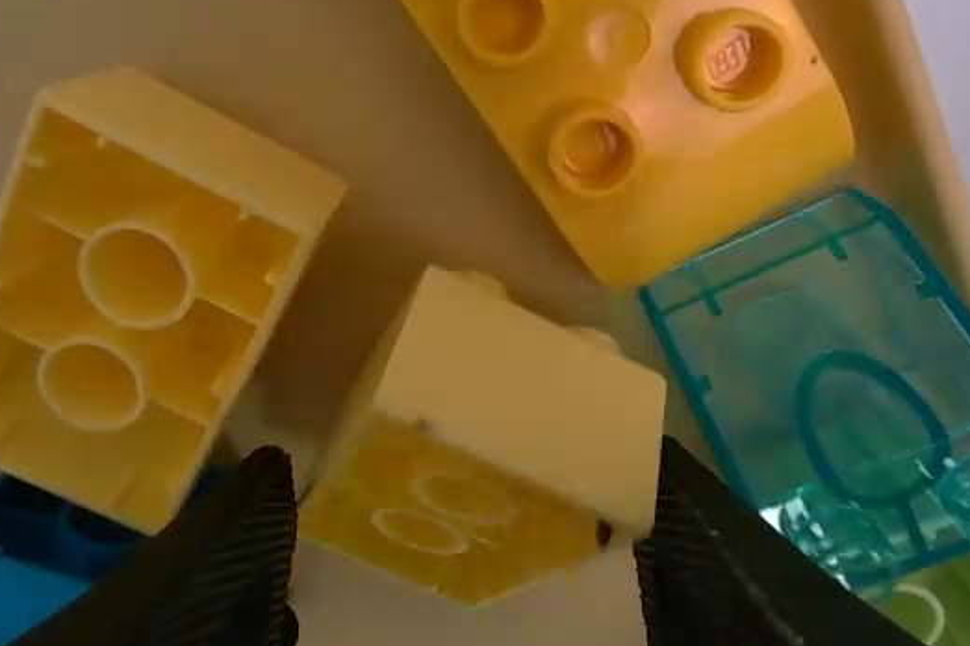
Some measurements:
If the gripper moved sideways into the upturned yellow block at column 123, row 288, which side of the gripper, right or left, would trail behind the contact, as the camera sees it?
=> right
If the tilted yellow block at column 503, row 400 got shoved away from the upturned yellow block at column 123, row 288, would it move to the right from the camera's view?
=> yes
